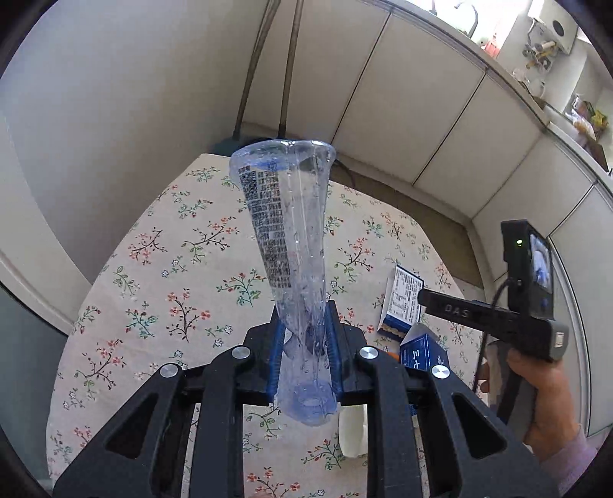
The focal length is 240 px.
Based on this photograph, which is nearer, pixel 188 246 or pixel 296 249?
pixel 296 249

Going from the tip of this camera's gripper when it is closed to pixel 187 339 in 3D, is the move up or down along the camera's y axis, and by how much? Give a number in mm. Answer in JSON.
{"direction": "down", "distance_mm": 57}

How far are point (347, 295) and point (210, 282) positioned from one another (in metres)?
0.171

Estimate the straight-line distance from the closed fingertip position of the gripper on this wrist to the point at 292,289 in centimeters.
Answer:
3.9

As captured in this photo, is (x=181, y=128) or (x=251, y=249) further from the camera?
(x=181, y=128)

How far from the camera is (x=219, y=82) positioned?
0.532 m

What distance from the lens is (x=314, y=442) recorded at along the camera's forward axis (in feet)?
0.607

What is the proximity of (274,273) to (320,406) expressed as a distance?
0.068 m

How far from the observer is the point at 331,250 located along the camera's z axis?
32.8 centimetres

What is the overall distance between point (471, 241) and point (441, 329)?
95.4 centimetres

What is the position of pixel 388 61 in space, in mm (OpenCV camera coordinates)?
(276, -639, 573)

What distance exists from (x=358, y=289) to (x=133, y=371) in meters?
0.291

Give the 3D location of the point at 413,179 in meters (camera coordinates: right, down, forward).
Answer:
(0.468, -0.311, 0.926)

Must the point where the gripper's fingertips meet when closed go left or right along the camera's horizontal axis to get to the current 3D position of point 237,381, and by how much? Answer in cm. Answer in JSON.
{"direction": "left", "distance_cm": 2.2}

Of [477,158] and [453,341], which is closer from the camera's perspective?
[453,341]

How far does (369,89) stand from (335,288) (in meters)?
0.742

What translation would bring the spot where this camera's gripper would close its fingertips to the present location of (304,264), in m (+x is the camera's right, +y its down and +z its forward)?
(-0.001, -0.029, -0.035)

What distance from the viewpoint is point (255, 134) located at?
0.892 meters

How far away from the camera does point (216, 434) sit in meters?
0.041

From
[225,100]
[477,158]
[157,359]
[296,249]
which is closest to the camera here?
[296,249]

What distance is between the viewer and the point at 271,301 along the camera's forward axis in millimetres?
266

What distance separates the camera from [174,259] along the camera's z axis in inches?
10.08

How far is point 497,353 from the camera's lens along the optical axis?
0.136 metres

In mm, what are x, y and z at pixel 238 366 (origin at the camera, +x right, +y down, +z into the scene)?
(-22, 38, 70)

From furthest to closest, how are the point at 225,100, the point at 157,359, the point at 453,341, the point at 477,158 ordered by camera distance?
the point at 477,158 → the point at 225,100 → the point at 453,341 → the point at 157,359

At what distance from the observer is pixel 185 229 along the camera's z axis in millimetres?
285

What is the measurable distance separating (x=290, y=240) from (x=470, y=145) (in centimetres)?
101.4
